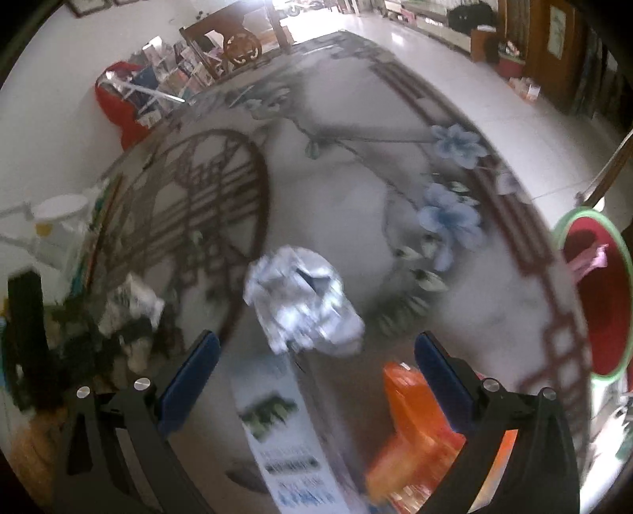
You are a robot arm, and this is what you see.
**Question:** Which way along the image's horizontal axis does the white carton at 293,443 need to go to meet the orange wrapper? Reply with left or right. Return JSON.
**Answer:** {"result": "right"}

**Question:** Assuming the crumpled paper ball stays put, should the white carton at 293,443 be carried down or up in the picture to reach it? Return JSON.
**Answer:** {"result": "up"}

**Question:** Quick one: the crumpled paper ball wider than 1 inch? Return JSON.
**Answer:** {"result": true}

